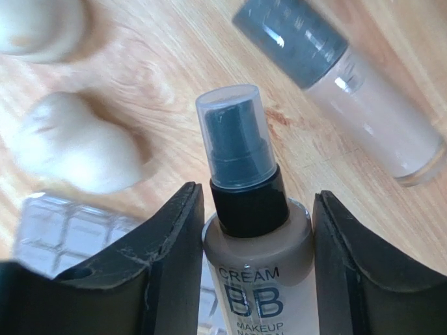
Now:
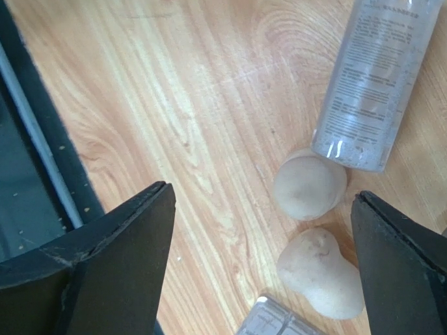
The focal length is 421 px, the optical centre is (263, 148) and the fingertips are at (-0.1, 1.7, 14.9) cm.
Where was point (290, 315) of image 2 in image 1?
[75, 204]
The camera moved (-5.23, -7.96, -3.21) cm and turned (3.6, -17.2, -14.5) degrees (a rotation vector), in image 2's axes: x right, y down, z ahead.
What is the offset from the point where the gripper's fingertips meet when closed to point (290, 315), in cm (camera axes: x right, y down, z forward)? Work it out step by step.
Match in image 1: (75, 204)
Lens distortion: small
Without the rotation = (75, 204) rotated by (-3.6, 17.2, 14.5) degrees = (200, 195)
Shift in y = 195 - 315 = -120 px
Pixels from centre = 195 - 148 = 47 px
Depth = (focal length * move down - pixels from centre * move ahead) / shift = (421 * (-7.96) - 47 * (-3.21)) / (-120) = (-3351.16 - (-150.87)) / (-120) = -3200.29 / (-120) = 26.7 cm
Right of the camera = (x - centre x) * depth / focal length = (290 - 263) * 26.7 / 421 = 1.7 cm
Down from the camera = (y - centre y) * depth / focal length = (315 - 148) * 26.7 / 421 = 10.6 cm
Offset = (right, down, depth) - fingertips = (1.7, 10.6, 26.7) - (-0.1, 1.7, 14.9) = (1.8, 8.9, 11.8) cm
Between the fingers? no
